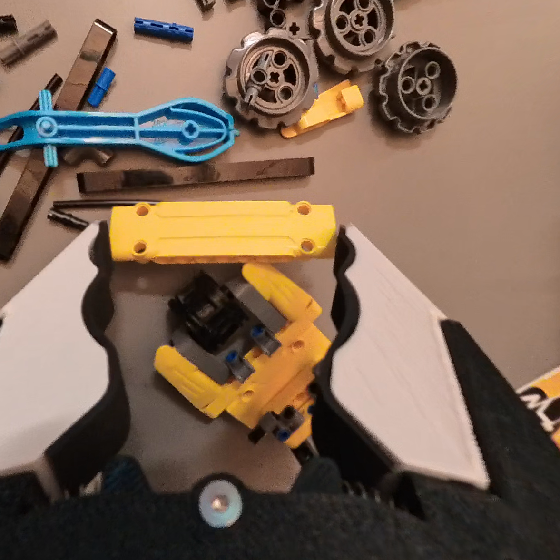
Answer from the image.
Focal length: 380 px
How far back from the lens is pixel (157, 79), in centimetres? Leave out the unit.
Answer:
15.1
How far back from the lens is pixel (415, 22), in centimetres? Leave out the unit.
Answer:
18.3
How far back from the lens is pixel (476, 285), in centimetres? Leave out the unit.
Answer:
22.6
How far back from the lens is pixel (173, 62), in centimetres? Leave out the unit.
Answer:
15.2
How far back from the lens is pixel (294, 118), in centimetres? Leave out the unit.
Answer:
16.3
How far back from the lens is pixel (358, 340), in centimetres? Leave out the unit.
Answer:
8.7
